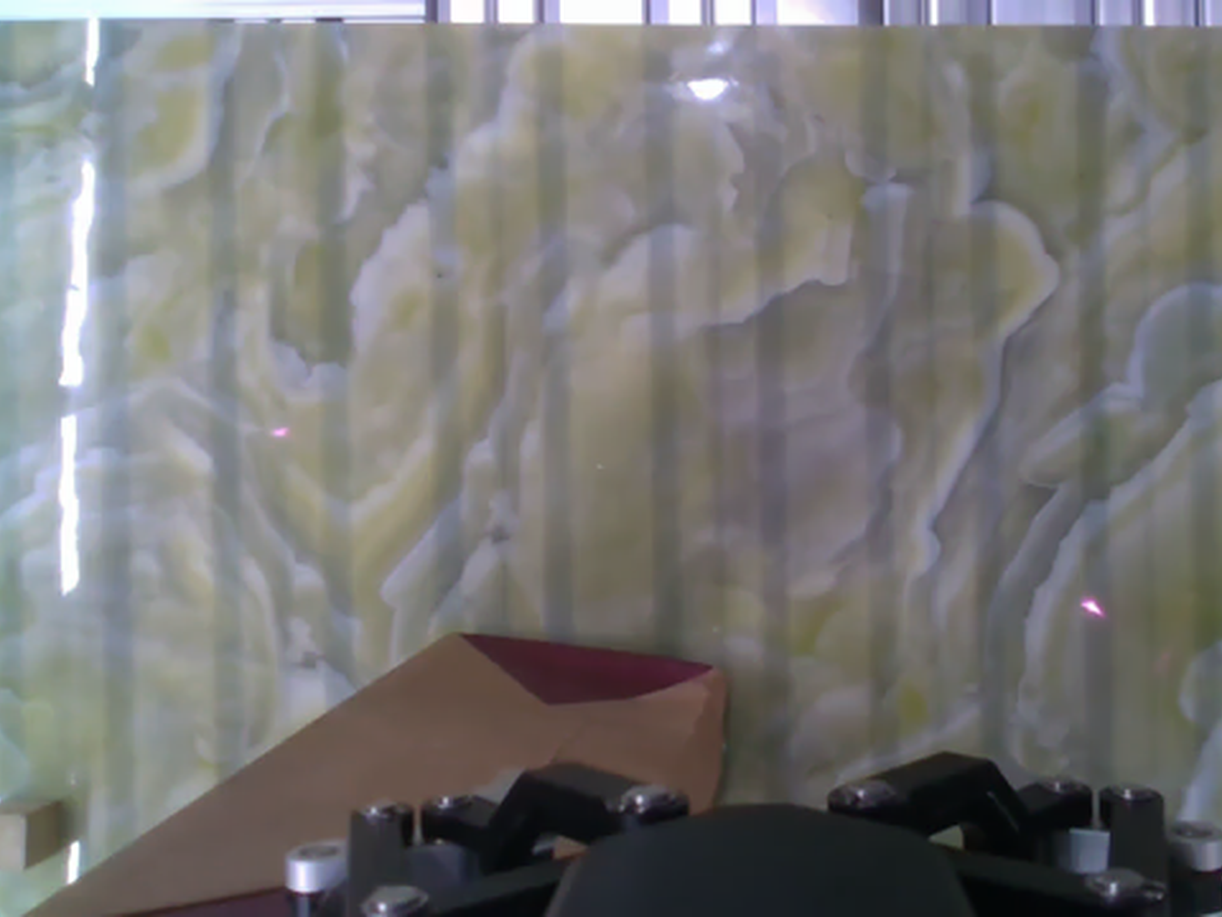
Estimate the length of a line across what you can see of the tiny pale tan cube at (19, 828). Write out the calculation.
Real size ~ 2.4 cm
Edges: (19, 801), (19, 869)
Apparent size = 869 - 801 = 68 px
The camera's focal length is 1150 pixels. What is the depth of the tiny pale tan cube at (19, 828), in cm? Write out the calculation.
Distance = focal length * real size / apparent size = 1150 * 2.4 / 68 = 40.6 cm
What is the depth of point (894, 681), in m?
0.427
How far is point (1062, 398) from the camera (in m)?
0.428
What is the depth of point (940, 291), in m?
0.427
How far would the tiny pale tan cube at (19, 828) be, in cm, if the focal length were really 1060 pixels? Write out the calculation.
Distance = focal length * real size / apparent size = 1060 * 2.4 / 68 = 37.4 cm
